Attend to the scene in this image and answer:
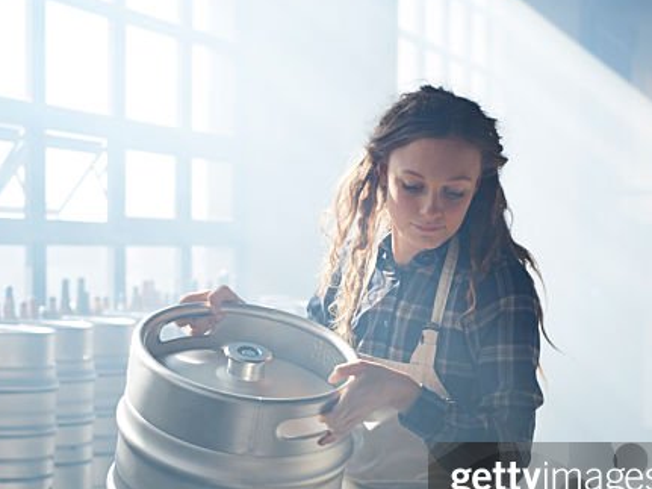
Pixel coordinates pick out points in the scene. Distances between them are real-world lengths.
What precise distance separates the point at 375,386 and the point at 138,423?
33 cm

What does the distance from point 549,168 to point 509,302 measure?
11.6 m

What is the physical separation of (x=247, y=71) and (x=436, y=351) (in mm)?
5060

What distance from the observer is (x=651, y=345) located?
12.9 m

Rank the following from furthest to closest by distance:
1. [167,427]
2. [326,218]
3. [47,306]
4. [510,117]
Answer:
[510,117] > [47,306] > [326,218] > [167,427]

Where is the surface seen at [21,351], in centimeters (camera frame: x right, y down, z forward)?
(-78, 28, 382)

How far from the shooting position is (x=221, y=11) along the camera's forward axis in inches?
278

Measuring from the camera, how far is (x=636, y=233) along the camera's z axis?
43.2ft

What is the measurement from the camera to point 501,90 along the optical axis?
1256 centimetres

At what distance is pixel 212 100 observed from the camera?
23.1ft

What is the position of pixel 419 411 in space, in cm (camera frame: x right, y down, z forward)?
(14, 24, 216)

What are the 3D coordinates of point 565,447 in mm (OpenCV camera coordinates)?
(1843, 1564, 11528)

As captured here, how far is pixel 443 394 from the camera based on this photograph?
7.20 ft

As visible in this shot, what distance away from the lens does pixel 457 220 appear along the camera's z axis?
88.0 inches

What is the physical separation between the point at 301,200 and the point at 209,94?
0.80 m

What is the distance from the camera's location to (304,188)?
24.5 ft

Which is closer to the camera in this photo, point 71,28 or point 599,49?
point 71,28

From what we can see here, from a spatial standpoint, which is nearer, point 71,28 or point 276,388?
point 276,388

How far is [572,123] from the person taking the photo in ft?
44.4

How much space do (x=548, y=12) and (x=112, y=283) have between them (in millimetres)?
7757

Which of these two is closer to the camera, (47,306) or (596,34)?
(47,306)

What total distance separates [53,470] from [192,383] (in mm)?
2183

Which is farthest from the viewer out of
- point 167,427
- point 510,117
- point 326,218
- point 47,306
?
point 510,117
